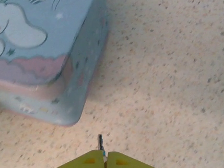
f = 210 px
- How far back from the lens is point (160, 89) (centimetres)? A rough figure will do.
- 22cm
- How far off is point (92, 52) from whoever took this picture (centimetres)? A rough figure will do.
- 17cm
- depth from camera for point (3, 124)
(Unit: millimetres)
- 237mm
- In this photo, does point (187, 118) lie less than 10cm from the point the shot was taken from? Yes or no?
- No
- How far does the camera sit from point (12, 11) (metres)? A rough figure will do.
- 0.14m
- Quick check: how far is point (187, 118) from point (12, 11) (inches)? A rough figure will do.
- 7in
